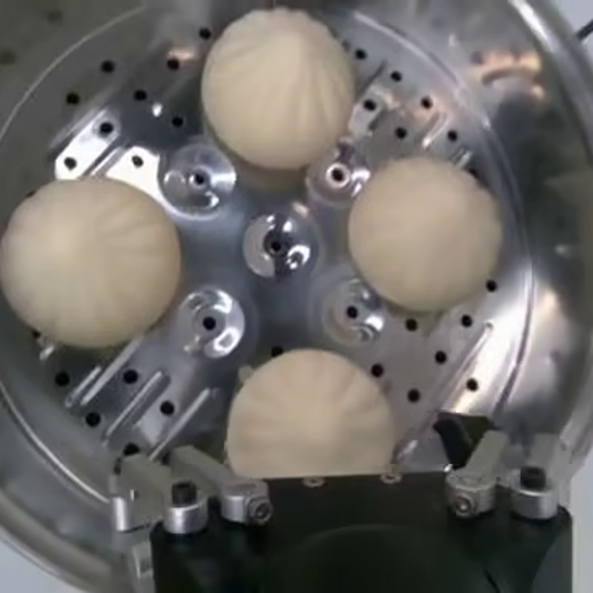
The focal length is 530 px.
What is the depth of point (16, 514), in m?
0.17
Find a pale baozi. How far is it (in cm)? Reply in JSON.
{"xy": [92, 242], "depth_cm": 20.4}
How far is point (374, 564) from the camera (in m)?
0.13
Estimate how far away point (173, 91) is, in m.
0.27
